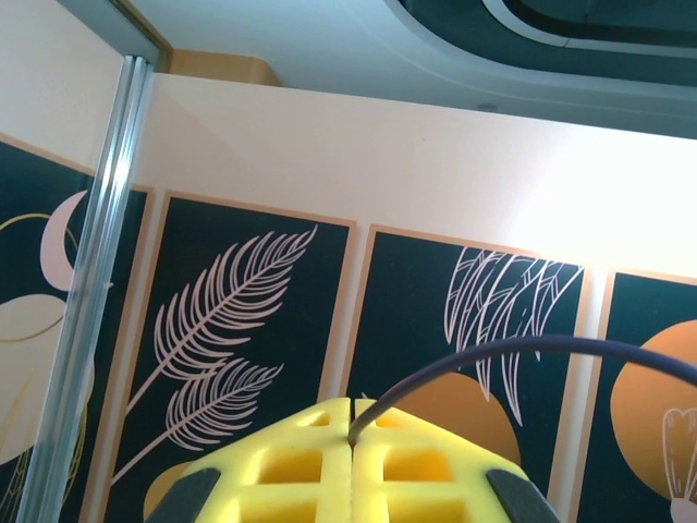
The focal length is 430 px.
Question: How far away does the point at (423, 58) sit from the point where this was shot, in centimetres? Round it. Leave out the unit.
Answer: 255

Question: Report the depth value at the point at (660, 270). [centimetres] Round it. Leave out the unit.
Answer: 60

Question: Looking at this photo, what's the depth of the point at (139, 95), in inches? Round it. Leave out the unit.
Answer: 28

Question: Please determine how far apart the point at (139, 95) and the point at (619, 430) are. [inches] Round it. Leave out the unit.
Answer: 36

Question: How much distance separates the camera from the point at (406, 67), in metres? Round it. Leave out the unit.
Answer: 2.68

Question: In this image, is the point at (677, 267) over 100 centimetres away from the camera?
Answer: Nope

